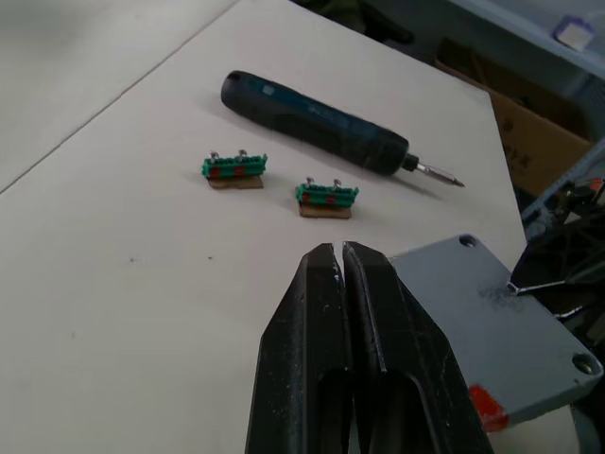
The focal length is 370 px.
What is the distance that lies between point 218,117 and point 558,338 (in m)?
0.291

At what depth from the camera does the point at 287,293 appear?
0.246 feet

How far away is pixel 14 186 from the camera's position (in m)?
0.227

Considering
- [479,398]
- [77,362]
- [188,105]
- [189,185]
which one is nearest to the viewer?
[479,398]

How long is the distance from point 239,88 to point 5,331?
0.236 m

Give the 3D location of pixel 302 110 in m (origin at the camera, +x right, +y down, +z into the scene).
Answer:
(-0.002, -0.100, 0.319)

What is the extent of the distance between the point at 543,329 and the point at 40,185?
0.281m

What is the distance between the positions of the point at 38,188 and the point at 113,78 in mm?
135

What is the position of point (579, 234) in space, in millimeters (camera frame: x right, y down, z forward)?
(112, 3, 149)

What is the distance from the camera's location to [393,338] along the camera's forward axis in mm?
62

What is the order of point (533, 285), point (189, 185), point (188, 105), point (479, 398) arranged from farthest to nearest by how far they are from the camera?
point (188, 105) > point (189, 185) > point (533, 285) > point (479, 398)

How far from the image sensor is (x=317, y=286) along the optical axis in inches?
2.85

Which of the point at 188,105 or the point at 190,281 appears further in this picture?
the point at 188,105

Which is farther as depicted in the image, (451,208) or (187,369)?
(451,208)

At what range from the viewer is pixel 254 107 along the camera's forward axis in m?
0.321

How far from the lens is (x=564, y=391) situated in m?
0.121

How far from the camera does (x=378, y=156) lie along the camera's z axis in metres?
0.326

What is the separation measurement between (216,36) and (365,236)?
294 mm

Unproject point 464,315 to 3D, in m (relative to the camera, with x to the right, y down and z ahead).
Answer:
(0.060, 0.033, 0.139)

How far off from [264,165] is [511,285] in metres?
0.197

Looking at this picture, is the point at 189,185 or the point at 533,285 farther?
the point at 189,185

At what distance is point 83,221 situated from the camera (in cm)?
22.6

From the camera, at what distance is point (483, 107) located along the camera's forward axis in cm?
53.0
